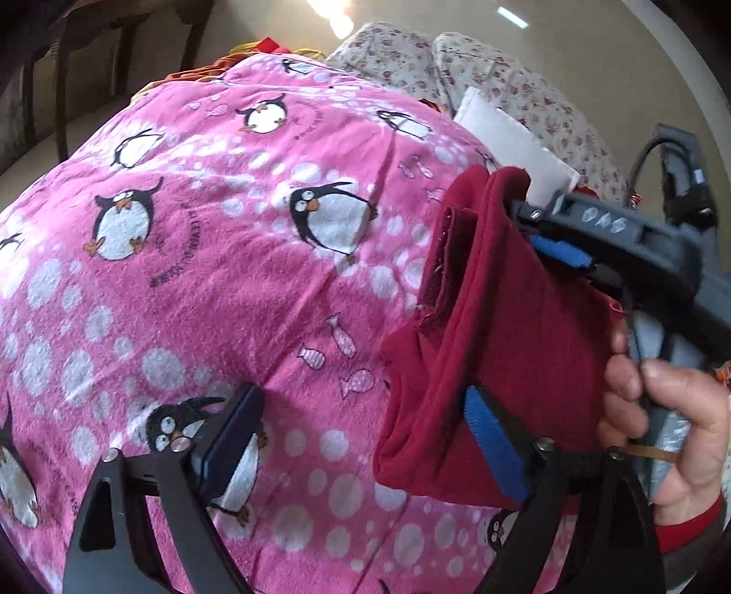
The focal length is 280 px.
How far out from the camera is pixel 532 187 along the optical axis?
56.3 centimetres

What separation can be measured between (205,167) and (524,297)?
19.7 cm

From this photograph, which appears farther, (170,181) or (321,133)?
(321,133)

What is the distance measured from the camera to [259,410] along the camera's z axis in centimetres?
9.9

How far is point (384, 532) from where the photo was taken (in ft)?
0.339

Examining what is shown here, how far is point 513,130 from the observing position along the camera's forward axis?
0.552 m

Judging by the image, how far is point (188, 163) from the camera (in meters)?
0.134

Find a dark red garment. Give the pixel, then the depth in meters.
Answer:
(502, 329), 0.121 meters

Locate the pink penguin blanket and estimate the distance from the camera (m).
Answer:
[205,273], 0.108 m

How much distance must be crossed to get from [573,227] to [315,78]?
340mm

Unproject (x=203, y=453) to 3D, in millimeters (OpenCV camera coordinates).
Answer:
(-44, 40, 61)

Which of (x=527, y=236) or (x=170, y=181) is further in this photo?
(x=527, y=236)

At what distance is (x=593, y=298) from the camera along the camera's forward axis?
14.5 cm

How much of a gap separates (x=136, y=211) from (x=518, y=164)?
736mm

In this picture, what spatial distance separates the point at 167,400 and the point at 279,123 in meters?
0.183

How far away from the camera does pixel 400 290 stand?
16.3cm

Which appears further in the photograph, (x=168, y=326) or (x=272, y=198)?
(x=272, y=198)

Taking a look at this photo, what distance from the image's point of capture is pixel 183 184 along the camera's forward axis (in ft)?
0.390

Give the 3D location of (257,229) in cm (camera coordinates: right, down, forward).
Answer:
(-5.4, -4.0, 13.3)
